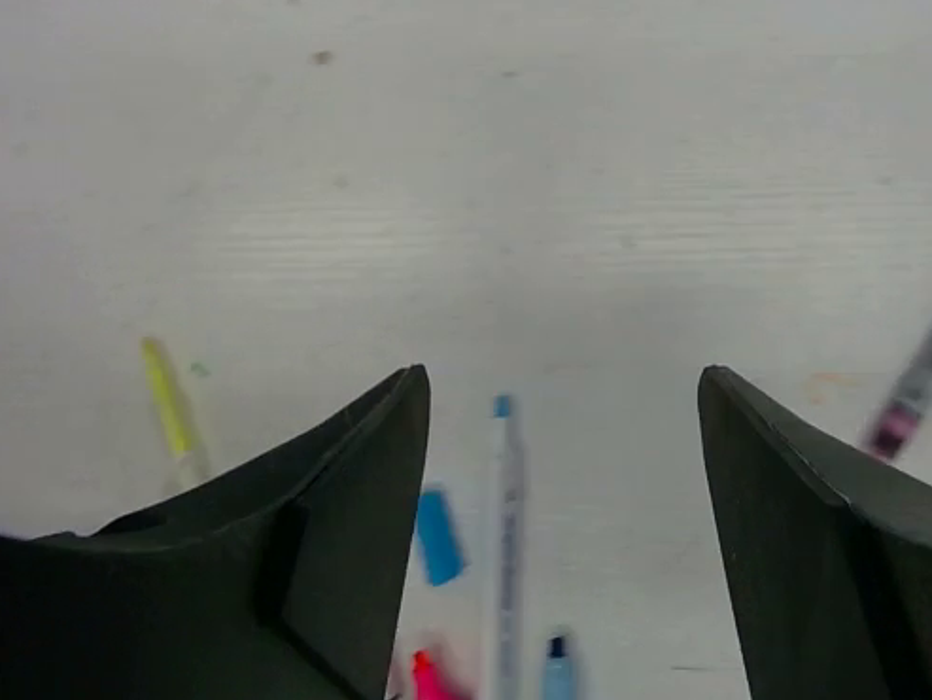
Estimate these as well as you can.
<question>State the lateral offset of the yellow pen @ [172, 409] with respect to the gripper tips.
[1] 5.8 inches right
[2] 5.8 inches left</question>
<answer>2</answer>
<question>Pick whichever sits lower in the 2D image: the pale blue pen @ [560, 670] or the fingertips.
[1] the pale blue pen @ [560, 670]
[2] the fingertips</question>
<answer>1</answer>
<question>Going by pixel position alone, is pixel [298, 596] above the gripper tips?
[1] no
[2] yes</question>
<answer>1</answer>
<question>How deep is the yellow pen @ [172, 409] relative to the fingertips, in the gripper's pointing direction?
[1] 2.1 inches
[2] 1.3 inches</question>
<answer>1</answer>
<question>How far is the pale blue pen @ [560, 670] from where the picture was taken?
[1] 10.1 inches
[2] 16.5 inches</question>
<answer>1</answer>
